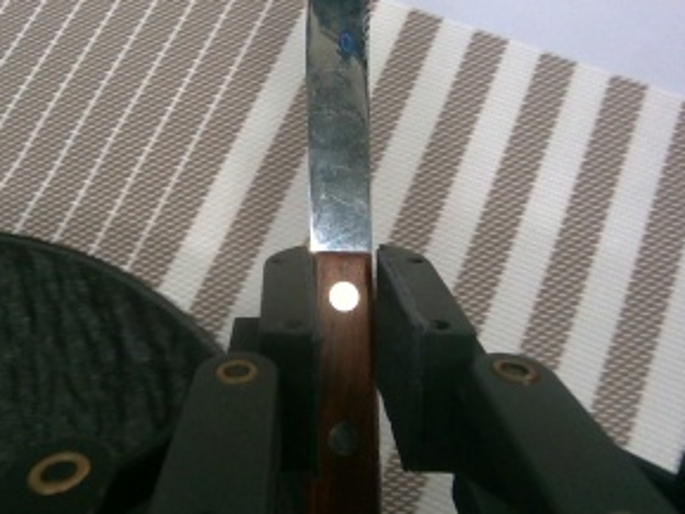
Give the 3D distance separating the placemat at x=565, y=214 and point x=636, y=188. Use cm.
2.3 centimeters.

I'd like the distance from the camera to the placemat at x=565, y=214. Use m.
0.159 meters.

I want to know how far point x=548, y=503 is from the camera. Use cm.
5.0 centimeters.

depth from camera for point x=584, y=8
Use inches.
7.0 inches.

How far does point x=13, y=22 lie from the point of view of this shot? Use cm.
17.1 centimeters.

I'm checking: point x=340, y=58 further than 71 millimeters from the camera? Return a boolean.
True

